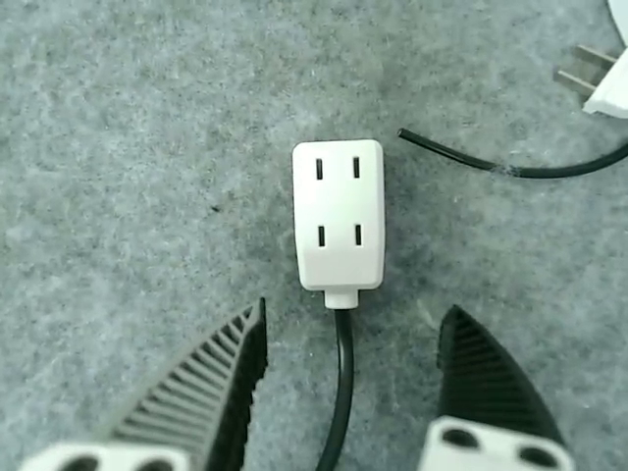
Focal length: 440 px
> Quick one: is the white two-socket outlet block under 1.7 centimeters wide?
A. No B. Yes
A.
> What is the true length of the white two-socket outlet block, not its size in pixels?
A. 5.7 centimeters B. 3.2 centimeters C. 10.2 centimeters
A.
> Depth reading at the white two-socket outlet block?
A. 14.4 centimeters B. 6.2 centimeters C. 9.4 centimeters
A.
